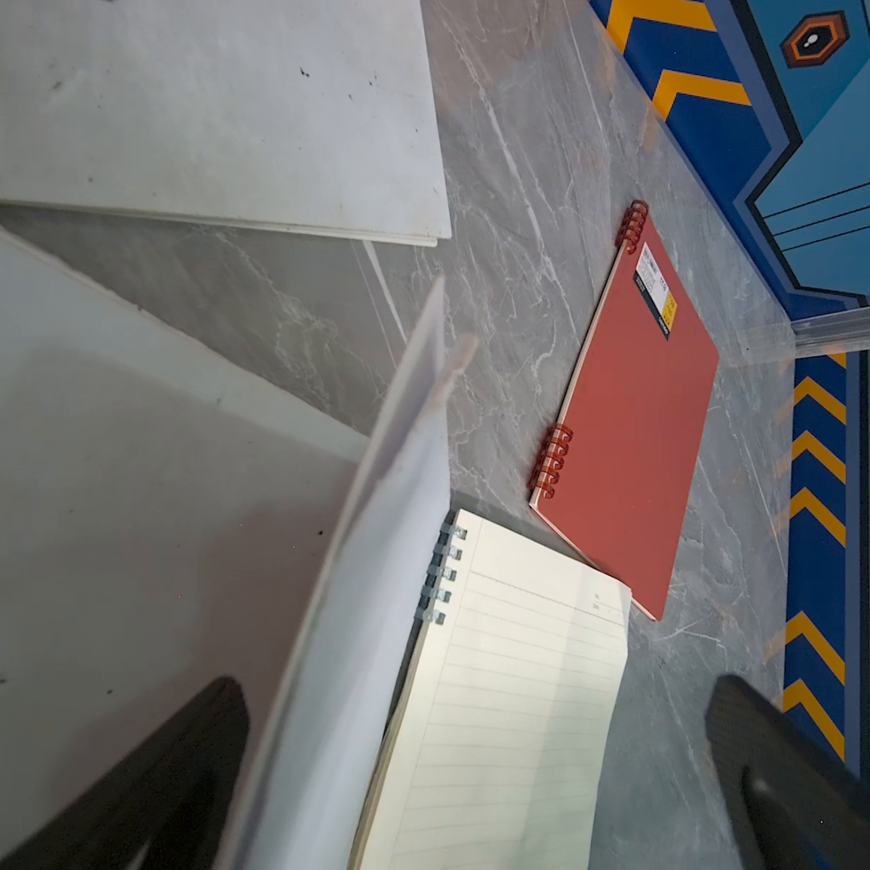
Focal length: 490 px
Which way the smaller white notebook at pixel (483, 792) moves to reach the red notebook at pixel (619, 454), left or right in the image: right.
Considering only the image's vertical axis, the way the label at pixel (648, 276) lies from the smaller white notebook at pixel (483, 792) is up.
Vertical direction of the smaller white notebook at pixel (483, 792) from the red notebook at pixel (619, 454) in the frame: down
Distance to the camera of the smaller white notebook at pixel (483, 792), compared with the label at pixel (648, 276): closer.
